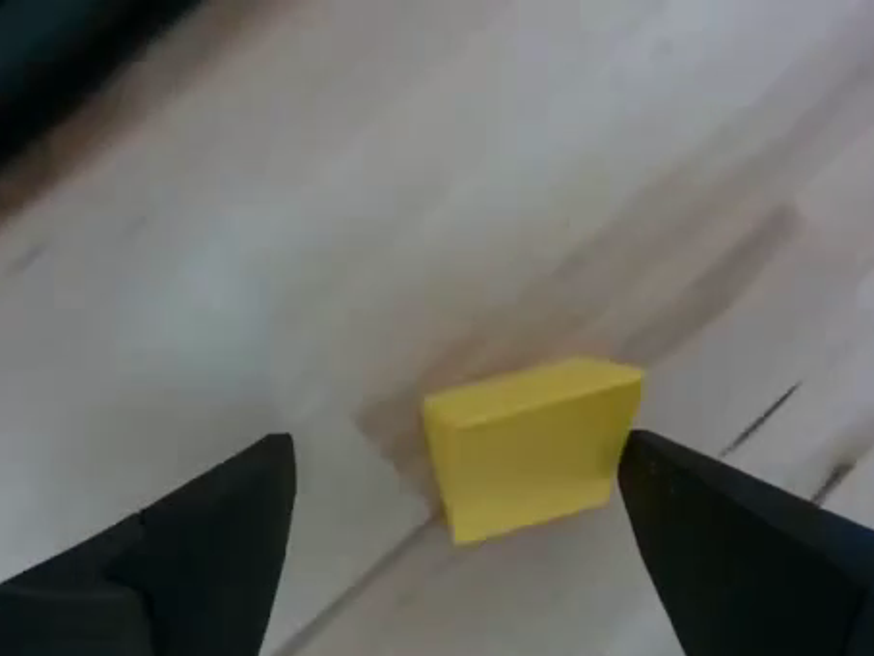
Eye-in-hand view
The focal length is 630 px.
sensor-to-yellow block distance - 10 cm
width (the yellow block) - 3 cm
